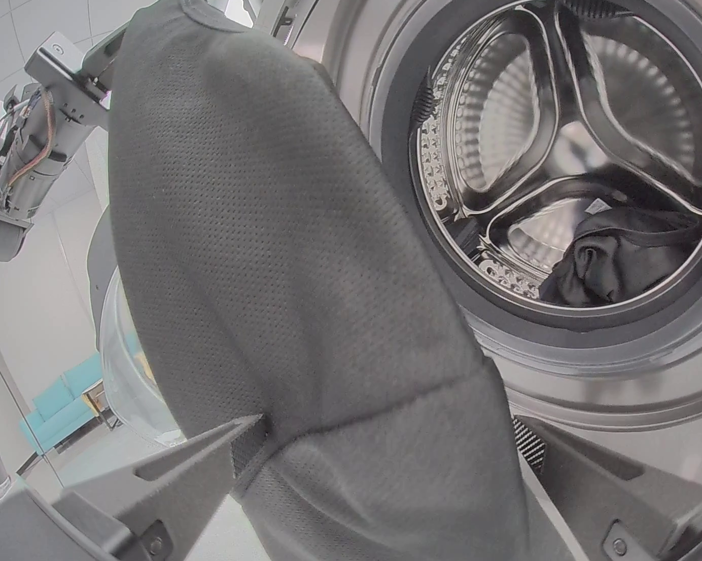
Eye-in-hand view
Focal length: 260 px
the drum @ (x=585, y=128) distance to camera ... 25.2 centimetres
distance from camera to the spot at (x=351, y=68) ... 21.6 centimetres
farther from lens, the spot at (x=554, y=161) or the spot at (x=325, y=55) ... the spot at (x=554, y=161)
